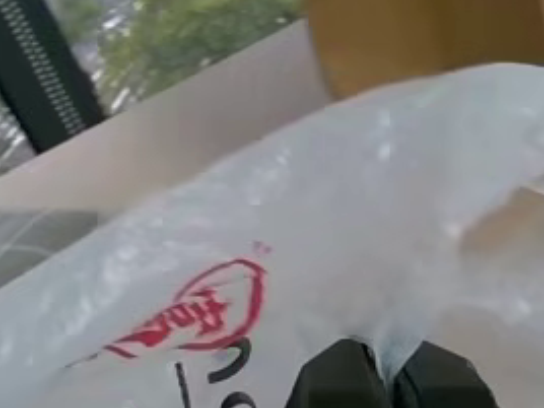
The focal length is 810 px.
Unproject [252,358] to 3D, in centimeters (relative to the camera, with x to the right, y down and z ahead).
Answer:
(-0.3, 2.5, 13.0)

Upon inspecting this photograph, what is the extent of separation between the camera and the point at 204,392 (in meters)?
0.130

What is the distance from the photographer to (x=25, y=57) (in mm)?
981

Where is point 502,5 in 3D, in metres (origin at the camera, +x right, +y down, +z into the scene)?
(0.086, -0.073, 0.305)

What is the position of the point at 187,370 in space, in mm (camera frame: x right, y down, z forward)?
(-14, 29, 136)

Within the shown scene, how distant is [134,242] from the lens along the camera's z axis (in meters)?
0.190

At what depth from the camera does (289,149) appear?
0.589 ft

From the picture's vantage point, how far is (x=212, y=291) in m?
0.152

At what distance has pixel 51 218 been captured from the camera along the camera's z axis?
40.9cm

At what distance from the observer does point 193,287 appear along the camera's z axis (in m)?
0.159

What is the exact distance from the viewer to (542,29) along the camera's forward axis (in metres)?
0.303

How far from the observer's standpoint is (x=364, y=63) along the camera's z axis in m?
0.351
